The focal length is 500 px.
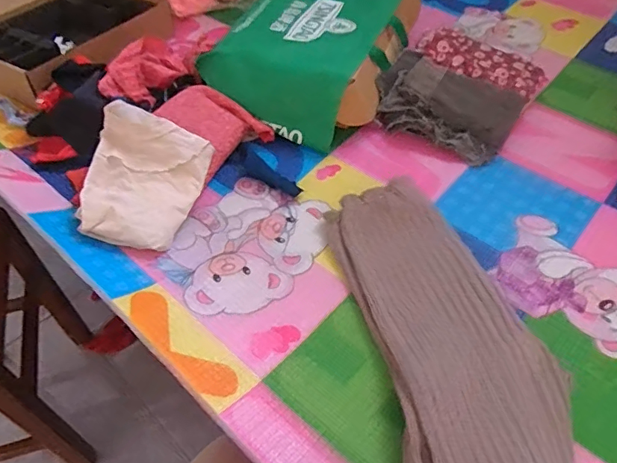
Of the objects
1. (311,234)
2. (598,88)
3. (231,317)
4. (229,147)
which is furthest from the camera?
(598,88)

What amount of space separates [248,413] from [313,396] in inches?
3.19

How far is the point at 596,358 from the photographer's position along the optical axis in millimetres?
635

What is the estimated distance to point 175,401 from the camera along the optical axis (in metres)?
1.12

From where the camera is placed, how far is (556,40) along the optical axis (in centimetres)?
112.6

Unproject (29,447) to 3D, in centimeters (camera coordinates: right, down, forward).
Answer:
(-50.5, 39.1, 91.1)

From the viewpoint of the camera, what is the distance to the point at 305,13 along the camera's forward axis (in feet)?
3.28

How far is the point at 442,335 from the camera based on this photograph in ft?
2.04

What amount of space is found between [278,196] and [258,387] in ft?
1.09

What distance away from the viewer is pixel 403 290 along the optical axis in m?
0.68

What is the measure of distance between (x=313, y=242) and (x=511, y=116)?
42.2 centimetres

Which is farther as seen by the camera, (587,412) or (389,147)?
(389,147)

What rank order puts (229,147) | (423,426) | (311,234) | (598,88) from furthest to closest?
(598,88) > (229,147) > (311,234) > (423,426)

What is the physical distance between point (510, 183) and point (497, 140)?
97 millimetres

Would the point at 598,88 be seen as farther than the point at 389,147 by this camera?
Yes

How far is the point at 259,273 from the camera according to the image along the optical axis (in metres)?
0.73

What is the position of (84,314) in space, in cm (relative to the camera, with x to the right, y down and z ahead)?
(-60.3, 22.4, 135.2)

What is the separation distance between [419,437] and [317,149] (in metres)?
0.52

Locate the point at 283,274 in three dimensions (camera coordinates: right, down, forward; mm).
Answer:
(-36, 62, 726)

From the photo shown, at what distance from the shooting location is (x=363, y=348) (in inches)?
25.54

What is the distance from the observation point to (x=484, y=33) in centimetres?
114.0

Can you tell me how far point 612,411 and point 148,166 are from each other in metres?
0.71

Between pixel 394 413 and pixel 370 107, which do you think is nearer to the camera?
pixel 394 413
